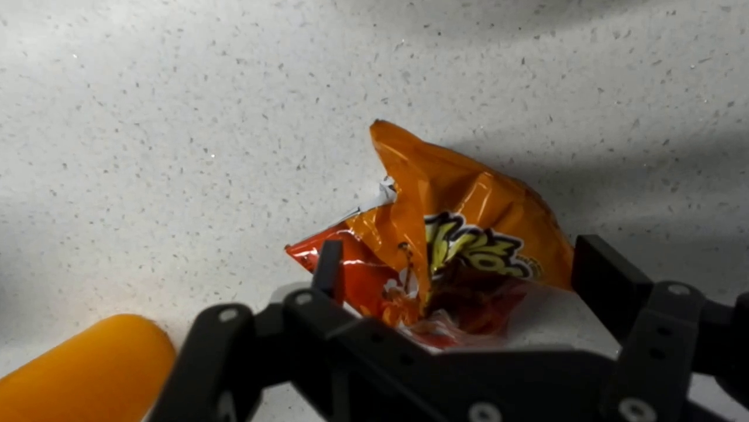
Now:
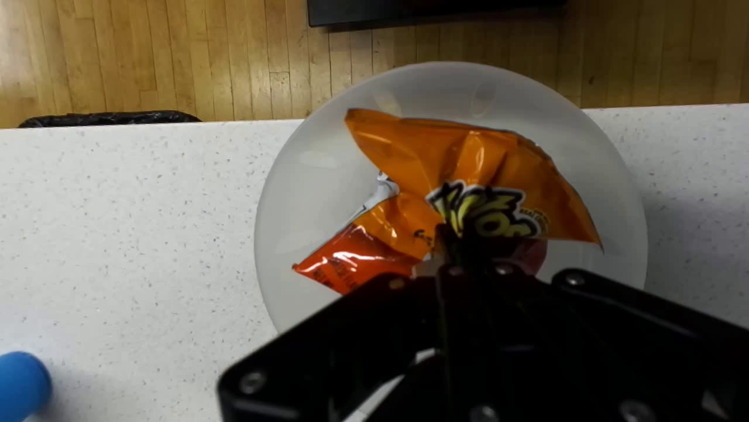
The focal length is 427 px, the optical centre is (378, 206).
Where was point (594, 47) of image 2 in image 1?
out of view
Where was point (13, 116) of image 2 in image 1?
out of view
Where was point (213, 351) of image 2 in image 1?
[129, 108]
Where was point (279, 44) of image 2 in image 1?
out of view
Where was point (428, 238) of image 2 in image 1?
moved
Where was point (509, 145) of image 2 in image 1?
moved
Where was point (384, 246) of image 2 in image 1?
moved
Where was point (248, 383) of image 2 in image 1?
on the gripper
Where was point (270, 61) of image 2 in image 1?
out of view
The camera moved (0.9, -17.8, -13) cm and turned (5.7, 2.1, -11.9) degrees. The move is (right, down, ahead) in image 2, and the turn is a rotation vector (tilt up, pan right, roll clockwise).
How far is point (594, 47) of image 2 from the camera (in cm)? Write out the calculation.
Same point in image 1: out of view, so can't triangulate
Depth by eye ≈ 104.7 cm
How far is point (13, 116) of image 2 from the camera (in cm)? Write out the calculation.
Same point in image 1: out of view, so can't triangulate
Depth by eye ≈ 135.2 cm
